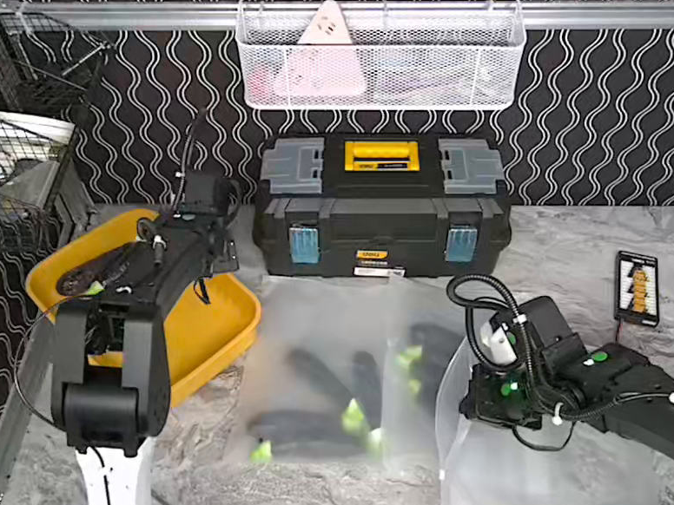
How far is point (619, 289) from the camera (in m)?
1.095
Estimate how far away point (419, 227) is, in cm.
100.4
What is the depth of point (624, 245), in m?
1.181
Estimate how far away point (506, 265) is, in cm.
114.9
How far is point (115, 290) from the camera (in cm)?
62.8
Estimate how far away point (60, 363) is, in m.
0.585
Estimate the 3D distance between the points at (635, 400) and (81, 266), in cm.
88.2
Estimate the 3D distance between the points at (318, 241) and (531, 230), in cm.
42.6
